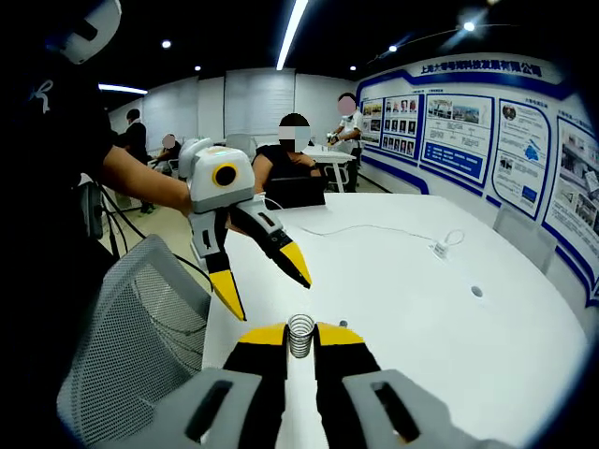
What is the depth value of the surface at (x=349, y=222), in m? It's roughly 0.63 m from the lens.
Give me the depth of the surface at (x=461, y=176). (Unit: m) About 1.73 m from the camera.
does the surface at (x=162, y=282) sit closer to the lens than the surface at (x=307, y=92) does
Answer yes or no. yes
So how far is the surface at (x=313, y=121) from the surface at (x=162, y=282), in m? It comes to 4.77 m.
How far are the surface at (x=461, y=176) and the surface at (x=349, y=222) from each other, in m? Just about 2.17 m.
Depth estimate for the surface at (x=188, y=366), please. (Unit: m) Roughly 0.23 m.
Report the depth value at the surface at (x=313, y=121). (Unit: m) Depth: 4.16 m.
